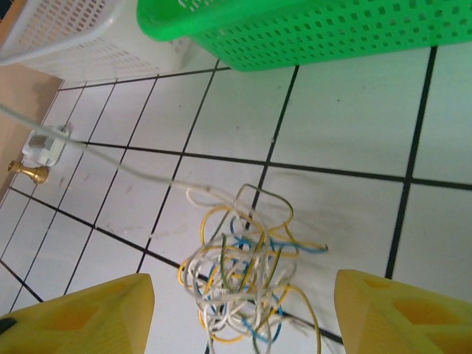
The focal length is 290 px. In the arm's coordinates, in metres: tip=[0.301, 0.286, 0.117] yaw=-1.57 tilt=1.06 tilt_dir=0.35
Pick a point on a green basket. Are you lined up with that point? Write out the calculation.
Green basket: at (254, 35)
Spot straight below the gripper: (335, 308)
Error right in the image: about -0.008 m
Error up in the image: about 0.175 m
Image right, in the arm's axes = (cos(yaw), sin(yaw)) = (cos(-1.57), sin(-1.57)) = (0.001, -1.000)
Image up, in the arm's axes = (-sin(yaw), cos(yaw)) = (1.000, 0.001)
Move = error right * image right + error up * image up = -0.008 * (0.001, -1.000) + 0.175 * (1.000, 0.001) = (0.175, 0.008) m
New position = tip + move = (0.301, 0.286) + (0.175, 0.008) = (0.476, 0.294) m
Length of the move = sqrt(0.175^2 + 0.008^2) = 0.175 m
Lined up (within 0.02 m)? 0.175 >= 0.02, so no
